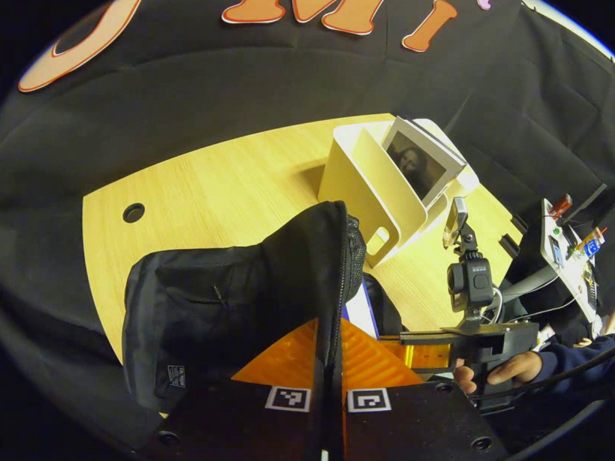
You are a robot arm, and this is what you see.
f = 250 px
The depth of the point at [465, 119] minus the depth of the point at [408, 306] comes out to 30.8 cm.
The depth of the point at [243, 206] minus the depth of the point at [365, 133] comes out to 7.2 cm.
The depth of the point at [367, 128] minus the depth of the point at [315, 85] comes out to -10.2 cm.
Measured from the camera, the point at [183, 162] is 51.0 cm away.
